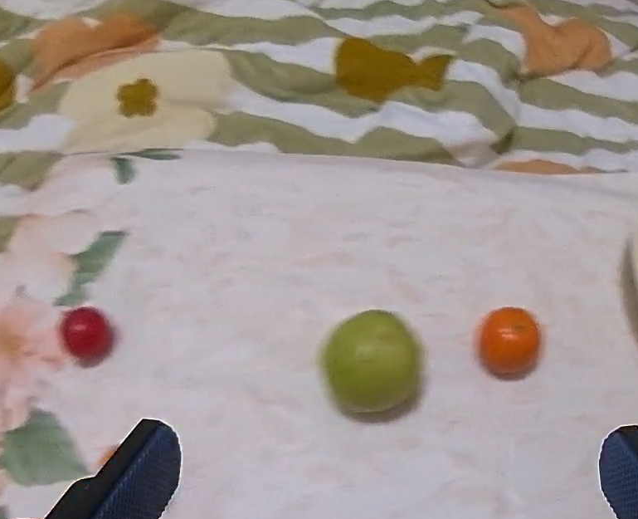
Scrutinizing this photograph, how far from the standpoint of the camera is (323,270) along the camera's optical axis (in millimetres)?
323

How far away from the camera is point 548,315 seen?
0.294m

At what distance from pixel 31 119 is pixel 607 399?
858 mm

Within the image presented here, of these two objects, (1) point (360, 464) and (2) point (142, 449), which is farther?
(1) point (360, 464)

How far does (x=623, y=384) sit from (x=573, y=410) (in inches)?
1.59

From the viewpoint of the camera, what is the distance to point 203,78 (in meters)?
0.719

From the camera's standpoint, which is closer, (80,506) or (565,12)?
(80,506)

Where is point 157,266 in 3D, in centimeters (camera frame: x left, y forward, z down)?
(10.9, 33.2, 0.4)

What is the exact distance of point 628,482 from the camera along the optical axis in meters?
0.082

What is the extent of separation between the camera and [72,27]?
0.774m

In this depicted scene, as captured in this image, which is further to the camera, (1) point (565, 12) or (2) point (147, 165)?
(1) point (565, 12)

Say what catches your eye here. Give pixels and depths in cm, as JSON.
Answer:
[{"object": "orange", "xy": [508, 340], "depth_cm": 25.7}, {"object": "green apple", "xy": [371, 361], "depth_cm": 24.1}, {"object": "striped floral quilt", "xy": [272, 48], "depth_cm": 76.2}, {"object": "small red fruit", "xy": [88, 334], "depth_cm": 28.1}]

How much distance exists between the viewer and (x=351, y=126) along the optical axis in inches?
26.78

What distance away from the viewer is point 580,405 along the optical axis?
0.843ft

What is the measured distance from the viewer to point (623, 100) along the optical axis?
728mm

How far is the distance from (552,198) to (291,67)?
0.495 m

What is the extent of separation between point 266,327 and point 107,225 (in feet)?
0.499

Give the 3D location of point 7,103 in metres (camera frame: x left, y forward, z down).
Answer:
(0.586, 0.789, -0.289)
